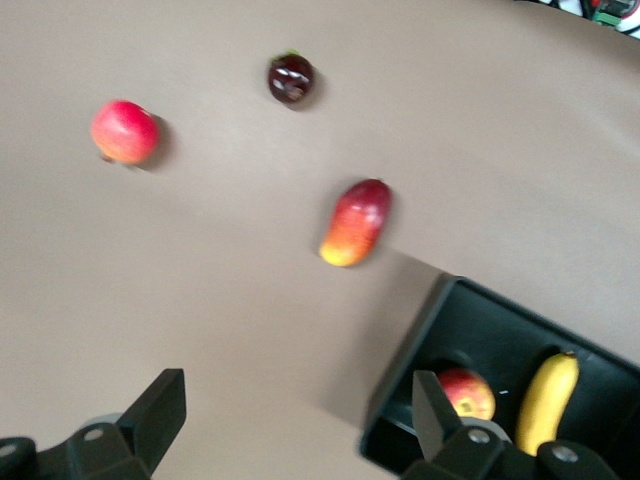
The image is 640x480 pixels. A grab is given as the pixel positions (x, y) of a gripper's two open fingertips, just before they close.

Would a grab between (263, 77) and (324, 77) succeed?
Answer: Yes

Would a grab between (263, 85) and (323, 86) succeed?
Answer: Yes

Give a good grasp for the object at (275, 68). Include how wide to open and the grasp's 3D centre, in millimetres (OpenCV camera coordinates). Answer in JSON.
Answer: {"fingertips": [[267, 101], [319, 64]], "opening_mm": 83, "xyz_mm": [-39, -210, 504]}

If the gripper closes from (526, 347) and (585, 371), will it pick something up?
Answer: No

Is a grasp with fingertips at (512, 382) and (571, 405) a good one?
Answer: Yes

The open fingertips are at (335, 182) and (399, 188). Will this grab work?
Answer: No

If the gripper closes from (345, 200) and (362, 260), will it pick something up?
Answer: No

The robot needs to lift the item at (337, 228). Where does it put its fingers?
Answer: [[326, 212], [389, 233]]

